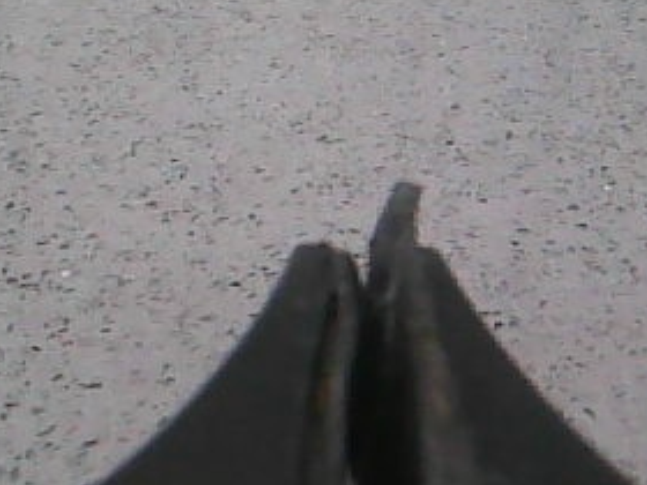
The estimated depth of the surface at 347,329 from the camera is one hundred fifteen millimetres.
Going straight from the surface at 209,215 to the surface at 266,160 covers twenty-eight millimetres.
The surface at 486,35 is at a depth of three hundred forty-seven millimetres.
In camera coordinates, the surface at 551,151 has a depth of two hundred ninety millimetres.
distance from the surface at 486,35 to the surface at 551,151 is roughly seventy millimetres
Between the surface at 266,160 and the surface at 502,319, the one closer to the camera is the surface at 502,319.
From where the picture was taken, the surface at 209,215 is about two hundred sixty-five millimetres away.
